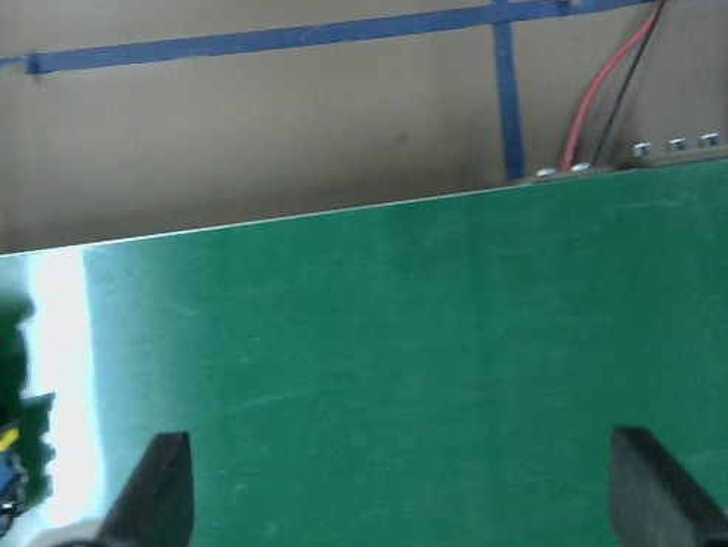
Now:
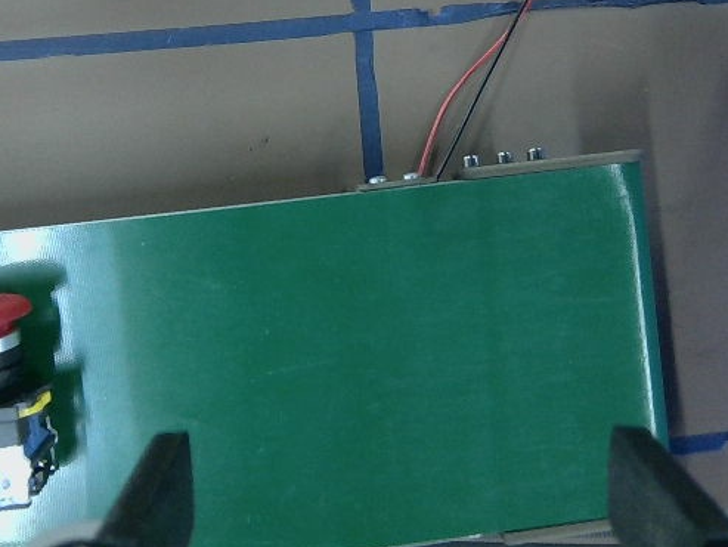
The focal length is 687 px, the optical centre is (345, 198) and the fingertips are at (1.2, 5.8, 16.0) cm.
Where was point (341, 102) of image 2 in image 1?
[480, 97]
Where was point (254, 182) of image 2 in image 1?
[391, 181]
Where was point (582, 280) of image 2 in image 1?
out of view
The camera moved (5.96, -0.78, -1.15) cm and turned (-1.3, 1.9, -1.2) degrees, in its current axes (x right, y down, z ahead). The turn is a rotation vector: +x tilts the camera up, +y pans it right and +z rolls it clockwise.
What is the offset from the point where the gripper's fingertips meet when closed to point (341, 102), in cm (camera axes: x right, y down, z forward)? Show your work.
Same point in image 1: (480, 97)
Lens distortion: small
With the camera's turn undone = (480, 97) rotated by (1.3, -1.9, 1.2) degrees = (459, 84)
Parallax in x = 459 - 341 = 118 px
Pixels from centre = 459 - 345 = 114 px
Depth = (focal length * move right - pixels from centre * move ahead) / parallax = (687 * 5.96 - 114 * (-1.15)) / 118 = (4094.52 - (-131.1)) / 118 = 4225.62 / 118 = 35.8 cm
Right of the camera = (x - centre x) * depth / focal length = (341 - 345) * 35.8 / 687 = -0.2 cm
Down from the camera = (y - centre y) * depth / focal length = (102 - 198) * 35.8 / 687 = -5.0 cm
Offset = (right, down, depth) - fingertips = (-0.2, -5.0, 35.8) - (1.2, 5.8, 16.0) = (-1.4, -10.8, 19.8) cm
Would the fingertips close on that exact spot? no
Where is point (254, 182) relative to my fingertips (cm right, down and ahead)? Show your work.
Same point in image 1: (391, 181)
Lens distortion: small
With the camera's turn undone = (391, 181) rotated by (1.3, -1.9, 1.2) degrees = (369, 166)
Parallax in x = 369 - 254 = 115 px
Pixels from centre = 369 - 345 = 24 px
Depth = (focal length * move right - pixels from centre * move ahead) / parallax = (687 * 5.96 - 24 * (-1.15)) / 115 = (4094.52 - (-27.6)) / 115 = 4122.12 / 115 = 35.8 cm
Right of the camera = (x - centre x) * depth / focal length = (254 - 345) * 35.8 / 687 = -4.7 cm
Down from the camera = (y - centre y) * depth / focal length = (182 - 198) * 35.8 / 687 = -0.8 cm
Offset = (right, down, depth) - fingertips = (-4.7, -0.8, 35.8) - (1.2, 5.8, 16.0) = (-5.9, -6.6, 19.8) cm
Would the fingertips close on that exact spot? no
